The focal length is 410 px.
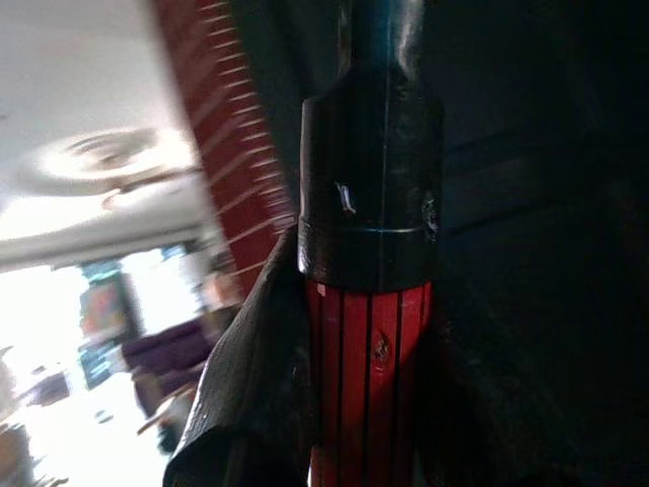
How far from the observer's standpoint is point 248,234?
566mm

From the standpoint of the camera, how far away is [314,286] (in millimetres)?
66

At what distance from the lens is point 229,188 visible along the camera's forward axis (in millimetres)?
575

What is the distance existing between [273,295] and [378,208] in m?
0.021

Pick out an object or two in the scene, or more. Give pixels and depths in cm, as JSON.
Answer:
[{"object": "red handle", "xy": [367, 386], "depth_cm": 6.7}]

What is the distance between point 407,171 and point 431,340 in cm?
2.6

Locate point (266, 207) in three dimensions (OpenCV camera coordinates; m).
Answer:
(-0.081, -0.045, 0.538)

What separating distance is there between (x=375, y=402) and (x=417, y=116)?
0.045 meters

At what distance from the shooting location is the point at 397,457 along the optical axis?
0.218 feet

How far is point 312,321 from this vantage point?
0.065m

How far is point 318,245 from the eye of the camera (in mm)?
65

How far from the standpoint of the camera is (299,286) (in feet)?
0.219

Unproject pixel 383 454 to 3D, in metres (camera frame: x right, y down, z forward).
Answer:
(0.009, 0.034, 0.066)

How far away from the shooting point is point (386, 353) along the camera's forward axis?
6.5 centimetres

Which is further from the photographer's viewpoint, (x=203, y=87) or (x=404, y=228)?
(x=203, y=87)

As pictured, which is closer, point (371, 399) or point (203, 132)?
point (371, 399)
